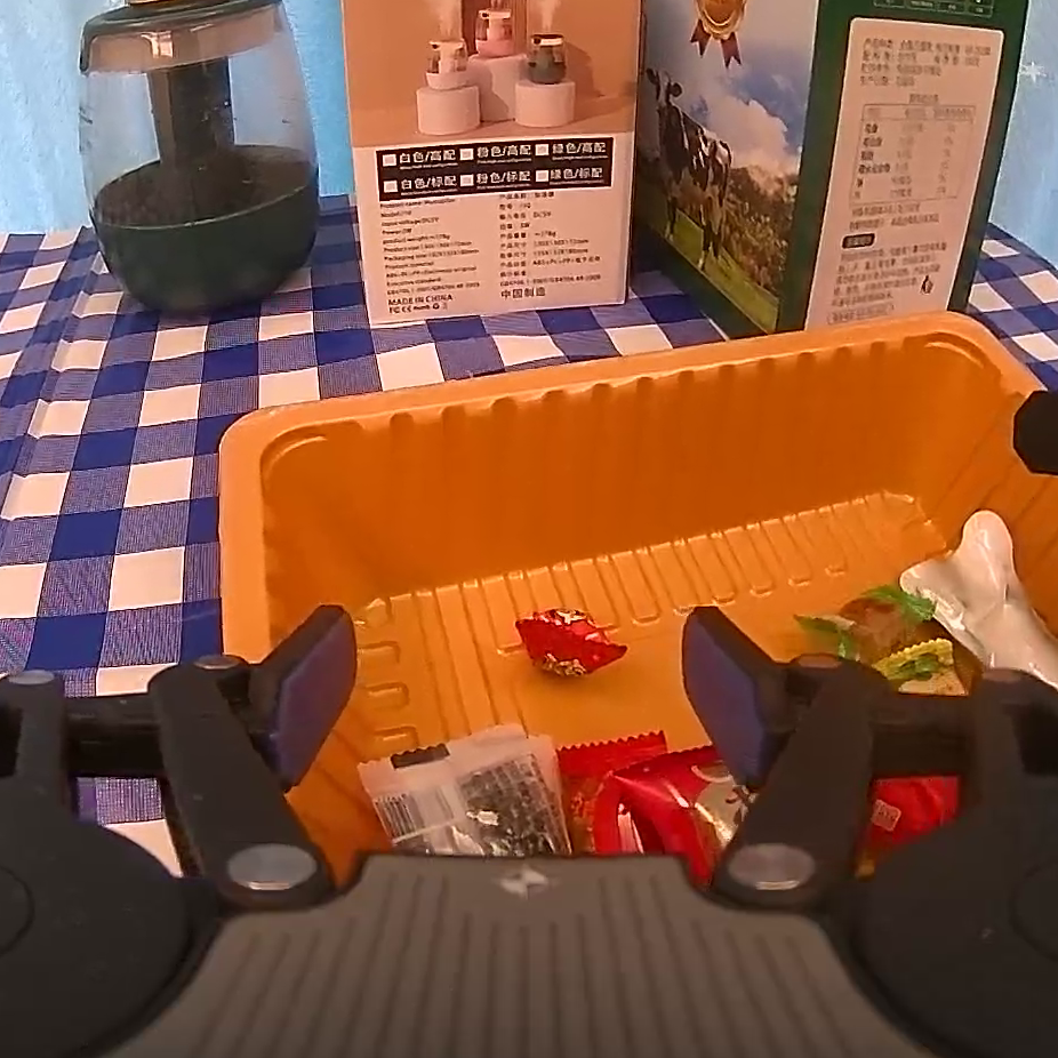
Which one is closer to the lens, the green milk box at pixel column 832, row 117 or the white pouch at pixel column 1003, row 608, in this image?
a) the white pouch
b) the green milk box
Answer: a
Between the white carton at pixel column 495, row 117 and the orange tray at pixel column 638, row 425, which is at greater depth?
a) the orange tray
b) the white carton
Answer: b
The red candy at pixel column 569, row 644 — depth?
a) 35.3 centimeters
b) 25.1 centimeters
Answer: b
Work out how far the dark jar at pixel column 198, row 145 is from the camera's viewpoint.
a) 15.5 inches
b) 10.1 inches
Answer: a
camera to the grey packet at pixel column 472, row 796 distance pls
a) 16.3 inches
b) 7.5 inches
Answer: b
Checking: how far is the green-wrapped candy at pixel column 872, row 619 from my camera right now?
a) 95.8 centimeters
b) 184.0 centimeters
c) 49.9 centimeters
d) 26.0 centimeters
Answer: d
